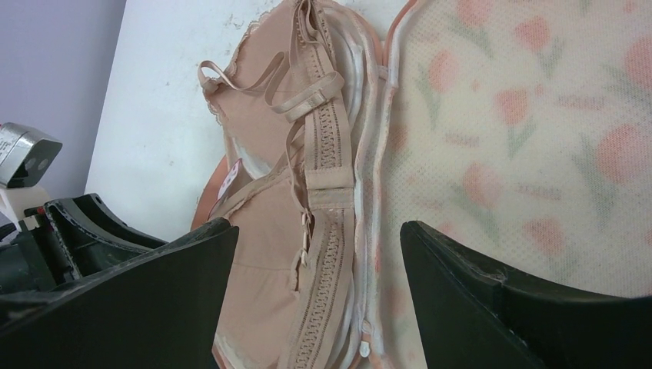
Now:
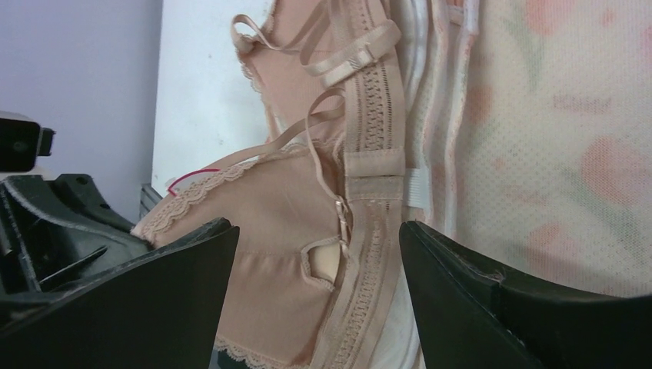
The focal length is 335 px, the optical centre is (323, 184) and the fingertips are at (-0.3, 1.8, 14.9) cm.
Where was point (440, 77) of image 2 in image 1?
[371, 114]
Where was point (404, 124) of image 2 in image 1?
[351, 148]
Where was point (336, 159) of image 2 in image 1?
[301, 176]
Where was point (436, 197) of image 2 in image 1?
[366, 205]
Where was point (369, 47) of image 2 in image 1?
[322, 91]
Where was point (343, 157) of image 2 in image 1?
[304, 174]
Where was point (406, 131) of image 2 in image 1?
[352, 153]
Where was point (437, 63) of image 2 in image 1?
[369, 104]
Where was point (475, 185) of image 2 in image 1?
[394, 196]
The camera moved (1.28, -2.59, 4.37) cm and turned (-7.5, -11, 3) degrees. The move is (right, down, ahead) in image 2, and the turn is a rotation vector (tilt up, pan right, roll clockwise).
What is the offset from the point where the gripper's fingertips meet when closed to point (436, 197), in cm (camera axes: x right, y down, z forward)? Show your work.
Match in image 1: (366, 205)
Lens distortion: small
With the camera's turn undone = (366, 205) rotated by (7.5, 11, -3) degrees = (434, 157)
Disparity in y = 157 - 197 = -40 px
Pixels from centre = 157 - 184 = -27 px
Depth = (focal length · move down - pixels from centre · move ahead) / disparity = (335 · (-2.59) - (-27) · 4.37) / (-40) = (-867.65 - (-117.99)) / (-40) = -749.66 / (-40) = 18.7 cm
Right of the camera = (x - centre x) · depth / focal length = (436 - 323) · 18.7 / 335 = 6.3 cm
Down from the camera = (y - centre y) · depth / focal length = (197 - 184) · 18.7 / 335 = 0.7 cm
Offset = (right, down, depth) - fingertips = (6.3, 0.7, 18.7) - (-0.3, 1.8, 14.9) = (6.6, -1.1, 3.8) cm
Between the fingers? no
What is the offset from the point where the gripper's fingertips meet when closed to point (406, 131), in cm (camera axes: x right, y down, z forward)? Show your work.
Match in image 1: (352, 153)
Lens distortion: small
With the camera's turn undone = (352, 153) rotated by (7.5, 11, -3) degrees = (417, 103)
Disparity in y = 103 - 131 = -28 px
Pixels from centre = 103 - 184 = -81 px
Depth = (focal length · move down - pixels from centre · move ahead) / disparity = (335 · (-2.59) - (-81) · 4.37) / (-28) = (-867.65 - (-353.97)) / (-28) = -513.68 / (-28) = 18.3 cm
Right of the camera = (x - centre x) · depth / focal length = (406 - 323) · 18.3 / 335 = 4.5 cm
Down from the camera = (y - centre y) · depth / focal length = (131 - 184) · 18.3 / 335 = -2.9 cm
Offset = (right, down, depth) - fingertips = (4.5, -2.9, 18.3) - (-0.3, 1.8, 14.9) = (4.8, -4.7, 3.4) cm
Between the fingers? no
